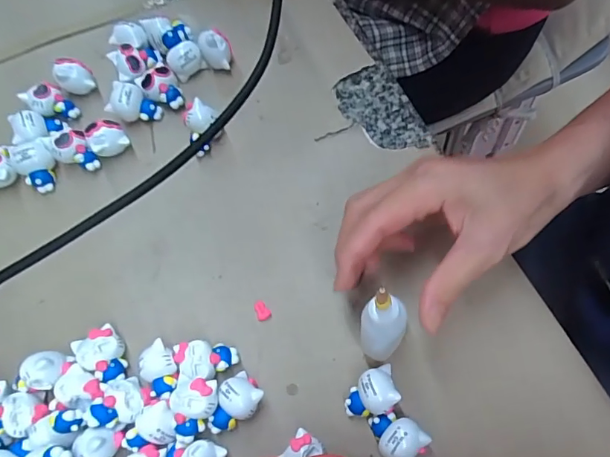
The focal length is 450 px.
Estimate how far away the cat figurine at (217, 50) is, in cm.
34.0
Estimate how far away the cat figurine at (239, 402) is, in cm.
26.4
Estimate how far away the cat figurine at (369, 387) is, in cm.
26.5
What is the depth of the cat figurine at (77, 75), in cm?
33.7
